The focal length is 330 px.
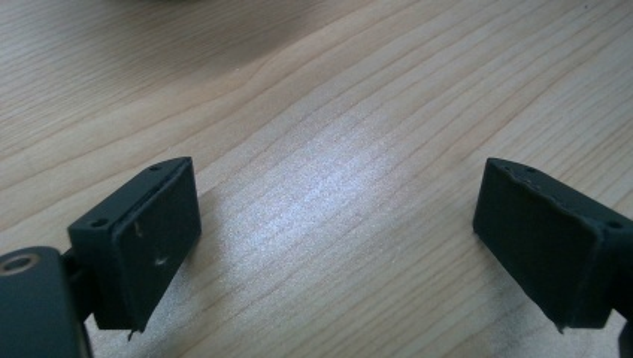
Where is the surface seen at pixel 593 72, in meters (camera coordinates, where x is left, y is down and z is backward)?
(-0.108, -0.042, -0.126)

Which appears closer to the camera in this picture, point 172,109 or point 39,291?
point 39,291

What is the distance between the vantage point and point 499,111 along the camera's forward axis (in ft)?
0.386

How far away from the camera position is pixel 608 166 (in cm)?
11.0

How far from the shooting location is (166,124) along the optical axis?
4.45 inches

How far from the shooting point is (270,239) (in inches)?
3.86

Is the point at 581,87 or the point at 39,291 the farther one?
the point at 581,87

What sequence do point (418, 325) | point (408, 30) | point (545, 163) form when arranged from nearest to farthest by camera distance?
point (418, 325), point (545, 163), point (408, 30)

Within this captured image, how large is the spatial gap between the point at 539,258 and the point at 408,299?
1.41 inches

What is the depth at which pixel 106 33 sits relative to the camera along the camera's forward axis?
129mm

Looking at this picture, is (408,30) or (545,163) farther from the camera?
(408,30)

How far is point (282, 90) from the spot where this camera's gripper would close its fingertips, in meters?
0.042

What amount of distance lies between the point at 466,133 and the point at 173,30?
120 mm

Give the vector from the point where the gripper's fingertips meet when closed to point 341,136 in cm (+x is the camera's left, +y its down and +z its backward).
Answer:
(0.1, -1.7, -0.1)

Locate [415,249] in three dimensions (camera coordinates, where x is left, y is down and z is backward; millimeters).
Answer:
(-30, 21, -98)

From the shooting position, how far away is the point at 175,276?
0.093 m

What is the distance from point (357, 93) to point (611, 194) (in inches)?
3.58

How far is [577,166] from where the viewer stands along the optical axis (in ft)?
0.360

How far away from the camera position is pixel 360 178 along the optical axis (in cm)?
10.6

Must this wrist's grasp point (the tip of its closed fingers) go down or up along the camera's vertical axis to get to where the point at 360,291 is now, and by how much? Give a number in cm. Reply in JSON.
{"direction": "down", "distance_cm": 3.0}

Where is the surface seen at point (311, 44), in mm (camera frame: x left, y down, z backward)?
(2, -54, -129)

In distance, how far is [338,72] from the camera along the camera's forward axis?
123 millimetres

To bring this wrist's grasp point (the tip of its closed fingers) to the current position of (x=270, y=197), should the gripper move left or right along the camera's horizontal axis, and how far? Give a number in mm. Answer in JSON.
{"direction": "left", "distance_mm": 24}

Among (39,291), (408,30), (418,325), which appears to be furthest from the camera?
(408,30)

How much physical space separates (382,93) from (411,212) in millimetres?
46

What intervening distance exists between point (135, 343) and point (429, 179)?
0.099 meters

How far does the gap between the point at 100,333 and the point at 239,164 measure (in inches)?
2.35
